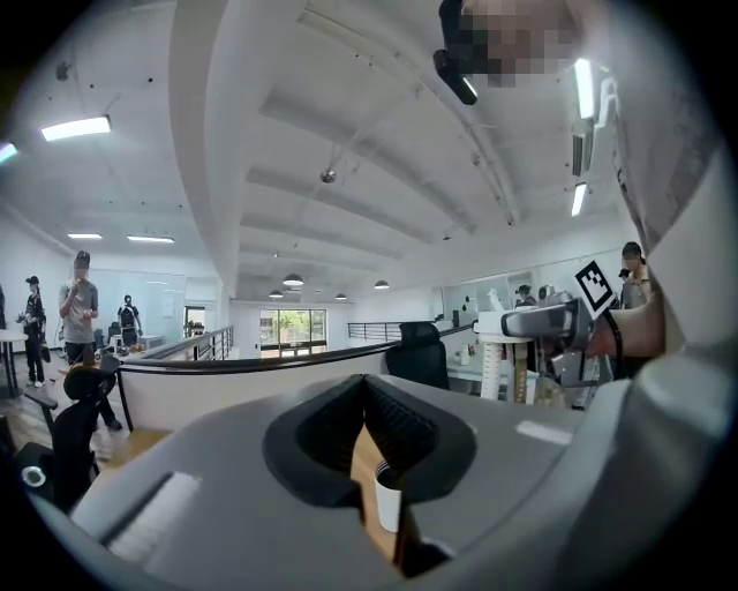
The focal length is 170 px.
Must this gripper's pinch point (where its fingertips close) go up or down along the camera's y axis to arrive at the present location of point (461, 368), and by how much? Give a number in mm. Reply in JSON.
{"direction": "down", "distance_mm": 553}

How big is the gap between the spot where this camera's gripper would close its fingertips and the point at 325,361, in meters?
0.800

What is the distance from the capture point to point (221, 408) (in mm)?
500

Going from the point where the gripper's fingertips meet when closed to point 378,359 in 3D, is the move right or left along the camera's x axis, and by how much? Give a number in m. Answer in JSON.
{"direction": "right", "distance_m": 0.073}

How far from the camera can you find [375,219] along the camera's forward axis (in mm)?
4273

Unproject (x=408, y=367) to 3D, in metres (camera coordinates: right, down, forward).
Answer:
(0.275, 0.477, 1.037)

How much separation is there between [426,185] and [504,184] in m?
1.571

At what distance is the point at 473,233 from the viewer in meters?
4.886

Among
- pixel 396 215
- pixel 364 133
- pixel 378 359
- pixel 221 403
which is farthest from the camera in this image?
pixel 396 215

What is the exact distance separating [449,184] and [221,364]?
4.201m

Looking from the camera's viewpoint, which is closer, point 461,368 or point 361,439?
point 361,439

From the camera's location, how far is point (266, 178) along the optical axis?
2662mm

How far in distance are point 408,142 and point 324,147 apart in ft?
4.291

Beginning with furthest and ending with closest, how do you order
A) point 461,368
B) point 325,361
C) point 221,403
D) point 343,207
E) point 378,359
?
point 343,207 > point 461,368 > point 378,359 > point 325,361 > point 221,403

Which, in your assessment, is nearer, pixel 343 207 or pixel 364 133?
pixel 364 133

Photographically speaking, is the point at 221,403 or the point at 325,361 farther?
the point at 325,361

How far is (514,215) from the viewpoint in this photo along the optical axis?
11.181ft

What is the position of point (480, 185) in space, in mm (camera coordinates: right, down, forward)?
(2399, -2248, 2902)

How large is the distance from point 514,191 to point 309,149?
160.96 inches

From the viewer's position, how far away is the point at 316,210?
3.889m

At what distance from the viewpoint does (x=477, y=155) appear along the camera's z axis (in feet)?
6.347

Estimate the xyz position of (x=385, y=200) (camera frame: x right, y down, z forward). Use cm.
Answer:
(47.0, -214.6, 373.7)

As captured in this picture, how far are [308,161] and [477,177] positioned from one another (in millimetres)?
3175

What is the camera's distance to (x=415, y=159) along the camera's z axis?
2.478m

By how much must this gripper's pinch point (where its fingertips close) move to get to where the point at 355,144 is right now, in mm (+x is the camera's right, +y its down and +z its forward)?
(-150, -2228, 1989)

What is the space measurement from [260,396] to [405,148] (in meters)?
3.364

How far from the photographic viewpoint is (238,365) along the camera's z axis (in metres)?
0.617
